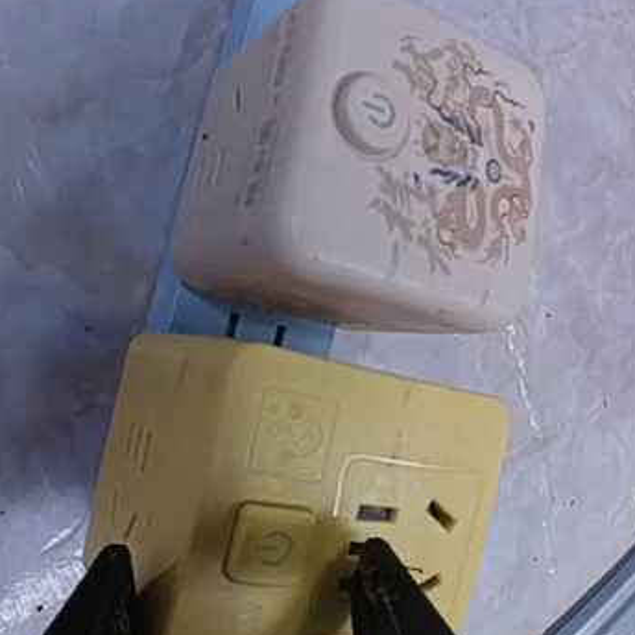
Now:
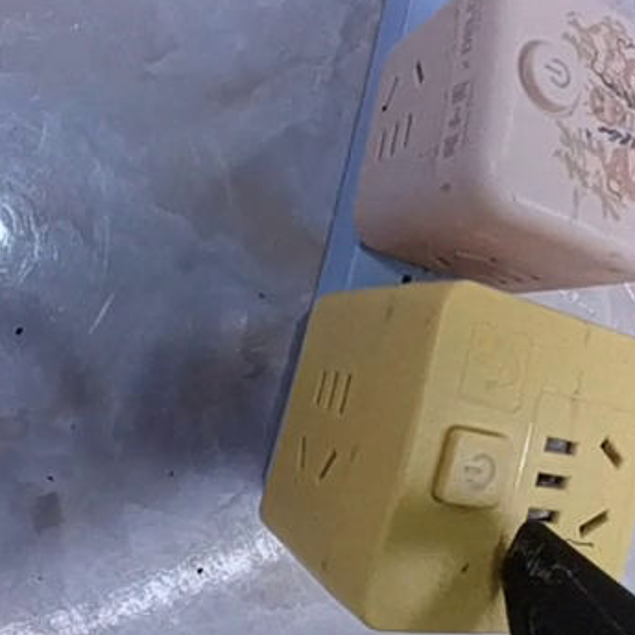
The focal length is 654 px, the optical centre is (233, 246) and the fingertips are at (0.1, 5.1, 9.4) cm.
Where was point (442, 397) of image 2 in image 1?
[230, 471]
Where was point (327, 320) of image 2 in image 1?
[136, 367]
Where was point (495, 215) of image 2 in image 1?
[296, 274]
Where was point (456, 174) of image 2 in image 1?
[254, 228]
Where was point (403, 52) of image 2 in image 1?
[228, 74]
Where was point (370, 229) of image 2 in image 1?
[186, 269]
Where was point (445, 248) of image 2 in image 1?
[262, 294]
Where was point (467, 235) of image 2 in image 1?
[274, 289]
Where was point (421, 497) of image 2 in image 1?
[213, 573]
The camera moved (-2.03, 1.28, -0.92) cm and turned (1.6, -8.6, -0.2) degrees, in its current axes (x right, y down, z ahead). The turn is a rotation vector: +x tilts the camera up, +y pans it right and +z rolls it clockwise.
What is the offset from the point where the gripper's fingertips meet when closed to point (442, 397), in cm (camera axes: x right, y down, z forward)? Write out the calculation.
Match in image 1: (230, 471)
Lens distortion: too large to triangulate
Estimated depth ≈ 9.6 cm
Right of the camera ≈ 3.2 cm
Down from the camera ≈ 2.3 cm
From the fingertips = (right, down, depth) − fingertips = (3.2, 2.3, 9.6) − (0.1, 5.1, 9.4) = (3.1, -2.8, 0.2) cm
Between the fingers? no
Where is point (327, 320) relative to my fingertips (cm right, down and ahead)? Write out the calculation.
Match in image 1: (136, 367)
Lens distortion: small
Without the rotation = (136, 367) rotated by (-1.6, 8.6, 0.2) degrees = (234, 384)
Shift in x = 234 − 327 = -93 px
Pixels from centre = 234 − 233 = 1 px
Depth = (focal length × move right − pixels from centre × move ahead) ÷ shift = (654 × (-2.03) − 1 × (-0.92)) ÷ (-93) = (-1327.62 − (-0.92)) ÷ (-93) = -1326.7 ÷ (-93) = 14.3 cm
Right of the camera = (x − centre x) × depth ÷ focal length = (327 − 233) × 14.3 ÷ 654 = 2.1 cm
Down from the camera = (y − centre y) × depth ÷ focal length = (320 − 246) × 14.3 ÷ 654 = 1.6 cm
From the fingertips = (right, down, depth) − fingertips = (2.1, 1.6, 14.3) − (0.1, 5.1, 9.4) = (2.0, -3.5, 4.9) cm
Between the fingers? no
